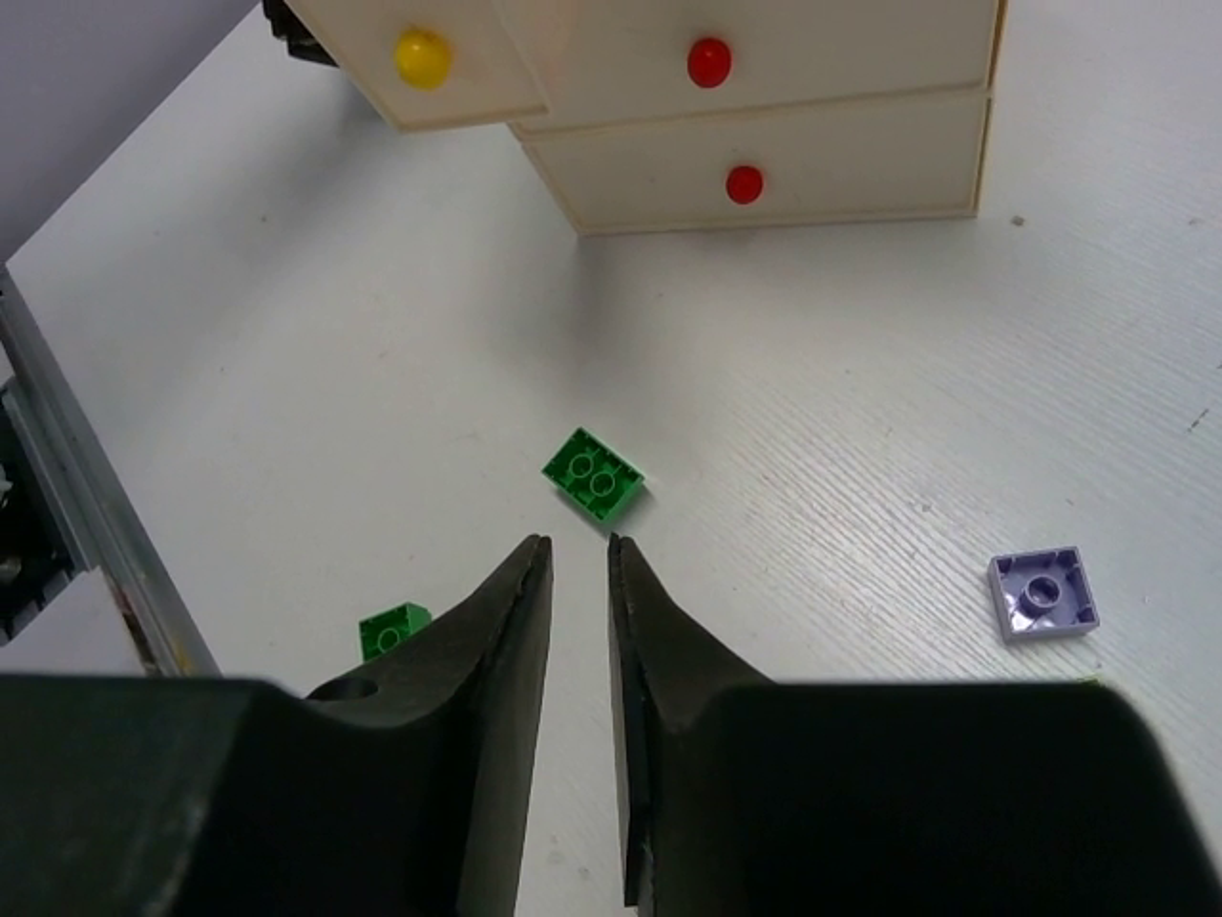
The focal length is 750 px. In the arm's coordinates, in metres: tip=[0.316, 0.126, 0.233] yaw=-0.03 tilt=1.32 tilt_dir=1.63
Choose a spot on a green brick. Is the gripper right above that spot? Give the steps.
Green brick: pixel (596, 474)
Going straight down, the gripper lands at: (755, 693)
Gap right in the picture: about -0.069 m
Gap up in the picture: about 0.107 m
Picture right, in the arm's axes = (cos(yaw), sin(yaw)) = (cos(-0.03), sin(-0.03)) = (1.000, -0.030)
Picture up, in the arm's axes = (-sin(yaw), cos(yaw)) = (0.030, 1.000)
Move = gap right * picture right + gap up * picture up = -0.069 * (1.000, -0.030) + 0.107 * (0.030, 1.000) = (-0.066, 0.109) m
Goal = tip + move = (0.316, 0.126) + (-0.066, 0.109) = (0.250, 0.235) m
Length of the move = sqrt((-0.066)^2 + 0.109^2) = 0.127 m
Lined up (within 0.02 m)? 0.127 >= 0.02, so no
